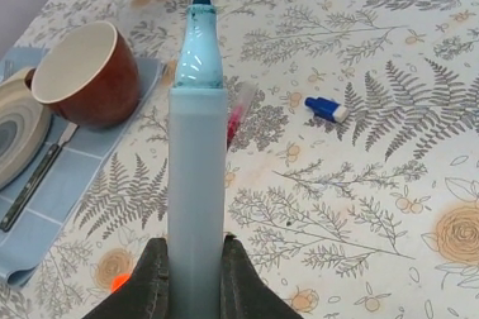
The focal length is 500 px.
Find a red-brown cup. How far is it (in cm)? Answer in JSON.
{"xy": [105, 99], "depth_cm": 50.8}
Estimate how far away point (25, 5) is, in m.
0.85
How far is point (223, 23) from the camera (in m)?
0.57
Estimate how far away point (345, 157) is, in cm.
39.5
